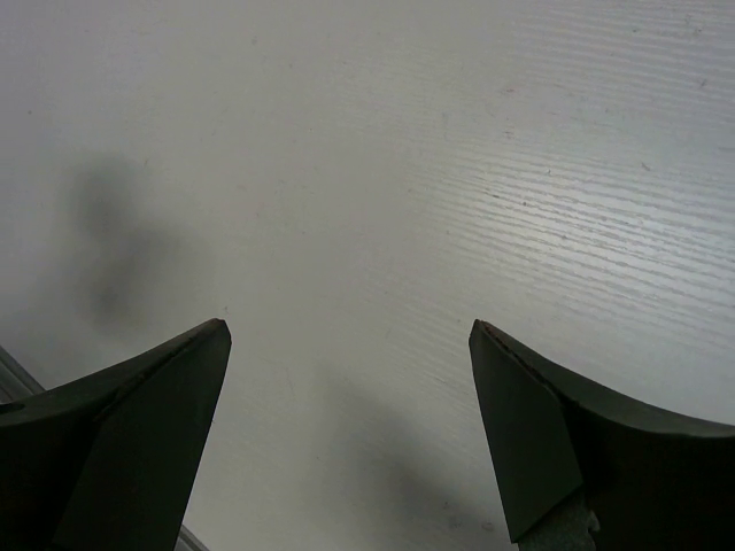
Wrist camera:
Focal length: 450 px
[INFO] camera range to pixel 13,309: 401 millimetres
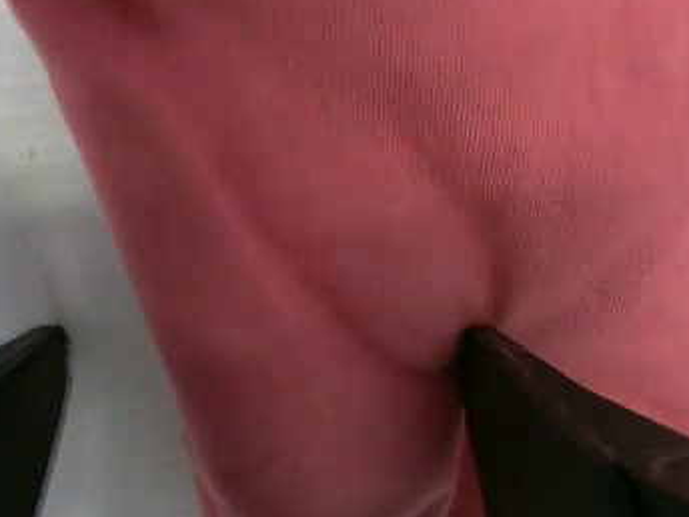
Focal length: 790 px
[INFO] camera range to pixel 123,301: 148 millimetres
